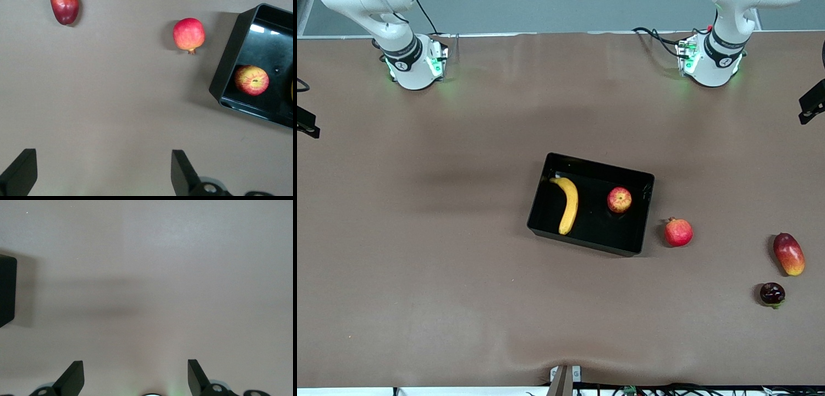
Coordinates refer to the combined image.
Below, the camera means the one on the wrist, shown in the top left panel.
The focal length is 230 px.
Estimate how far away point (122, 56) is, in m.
0.618
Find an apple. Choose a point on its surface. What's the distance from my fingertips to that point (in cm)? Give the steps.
Where the fingertips would meet: at (103, 161), depth: about 16.4 cm
Apple: at (251, 80), depth: about 55.0 cm
Forward = object depth - fingertip depth = 55.0 - 16.4 = 38.6 cm
Right of the fingertips: about 33.2 cm
Down from the fingertips: about -4.9 cm
Straight-line distance = sqrt(forward^2 + right^2 + down^2) = sqrt(38.6^2 + 33.2^2 + (-4.9)^2) = 51.1 cm
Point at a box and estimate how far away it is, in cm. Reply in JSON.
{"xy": [231, 57], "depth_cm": 53.8}
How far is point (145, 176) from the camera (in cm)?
67.4
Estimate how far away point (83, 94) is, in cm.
64.1
